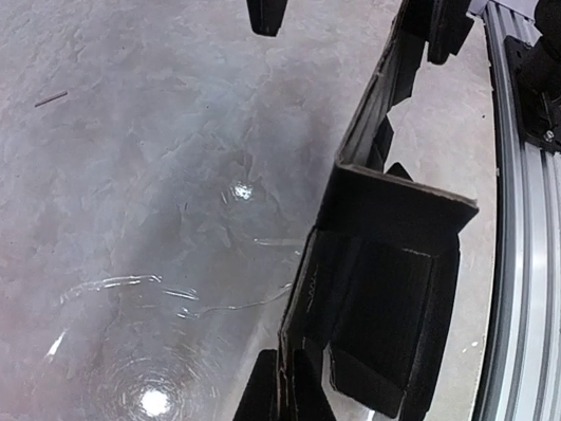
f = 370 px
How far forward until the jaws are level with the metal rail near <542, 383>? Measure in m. Approx. 0.054 m.
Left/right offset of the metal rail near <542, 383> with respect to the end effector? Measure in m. Right 0.208 m.
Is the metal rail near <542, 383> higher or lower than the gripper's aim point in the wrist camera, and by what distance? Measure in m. Down 0.150 m.
